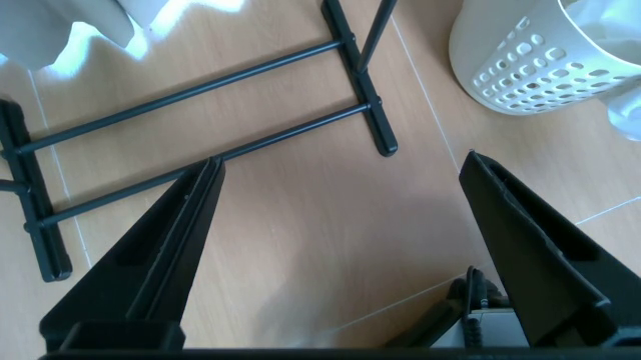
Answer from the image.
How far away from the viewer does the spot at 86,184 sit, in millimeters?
703mm from the camera.
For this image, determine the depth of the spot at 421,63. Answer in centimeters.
78.9cm or so.
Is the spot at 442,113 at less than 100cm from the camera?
Yes
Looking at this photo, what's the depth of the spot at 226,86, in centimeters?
74.9cm from the camera.
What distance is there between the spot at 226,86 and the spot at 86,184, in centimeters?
Around 37.1cm.
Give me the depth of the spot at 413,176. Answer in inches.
29.7in from the camera.
